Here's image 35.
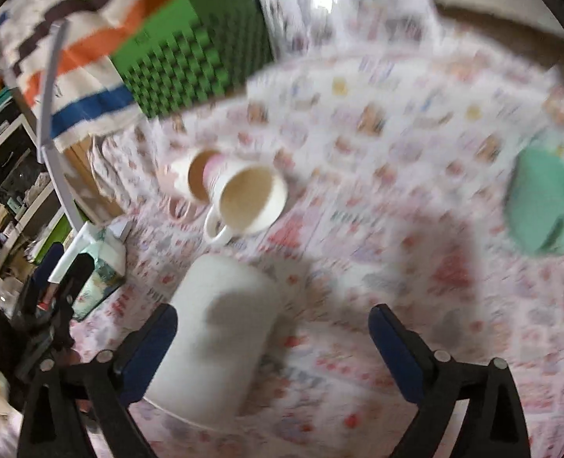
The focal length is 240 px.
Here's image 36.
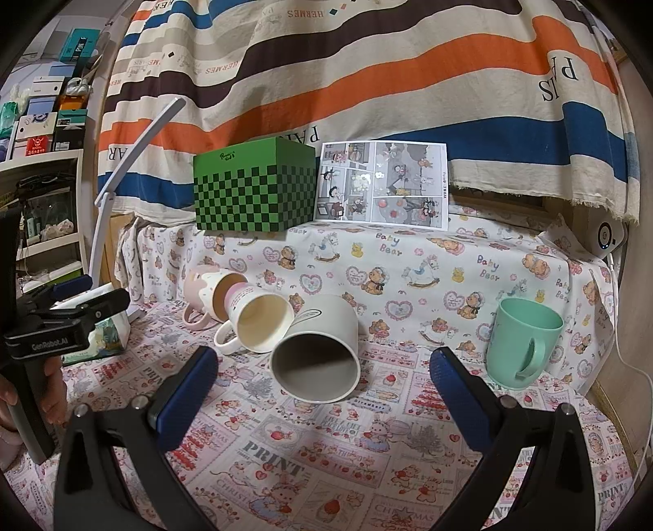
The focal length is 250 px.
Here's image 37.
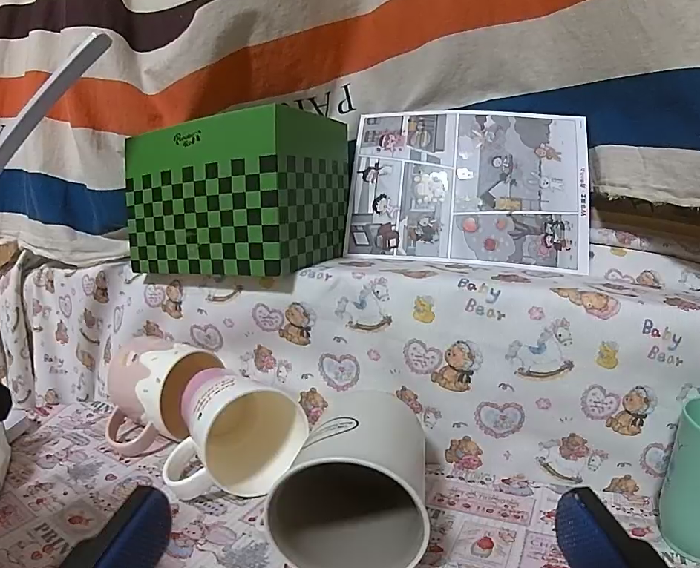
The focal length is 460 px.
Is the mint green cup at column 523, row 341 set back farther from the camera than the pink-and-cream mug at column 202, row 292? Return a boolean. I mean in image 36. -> False
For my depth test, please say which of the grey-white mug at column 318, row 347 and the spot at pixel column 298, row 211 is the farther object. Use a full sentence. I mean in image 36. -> Of the grey-white mug at column 318, row 347 and the spot at pixel column 298, row 211, the camera is farther from the spot at pixel column 298, row 211.
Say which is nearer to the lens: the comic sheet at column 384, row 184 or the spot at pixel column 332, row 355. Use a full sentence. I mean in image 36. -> When the comic sheet at column 384, row 184 and the spot at pixel column 332, row 355 are compared by distance to the camera, the closer is the spot at pixel column 332, row 355.
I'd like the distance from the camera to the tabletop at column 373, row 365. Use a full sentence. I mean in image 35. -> Judging by eye, the tabletop at column 373, row 365 is 14.7 cm from the camera.
